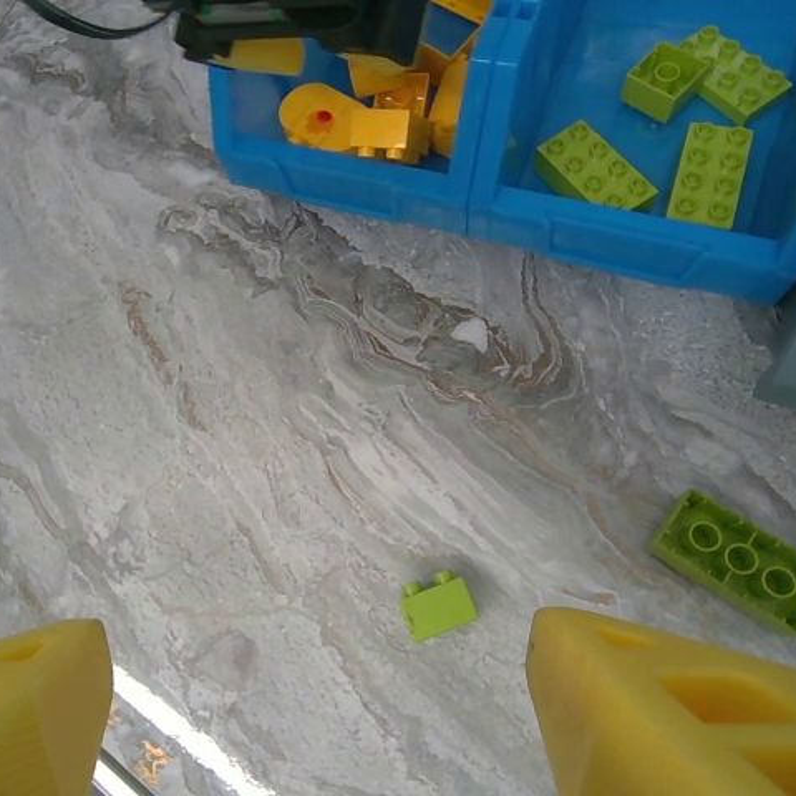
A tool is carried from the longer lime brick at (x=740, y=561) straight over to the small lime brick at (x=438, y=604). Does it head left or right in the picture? Left
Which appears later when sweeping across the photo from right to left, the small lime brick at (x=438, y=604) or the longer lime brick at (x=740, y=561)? The small lime brick
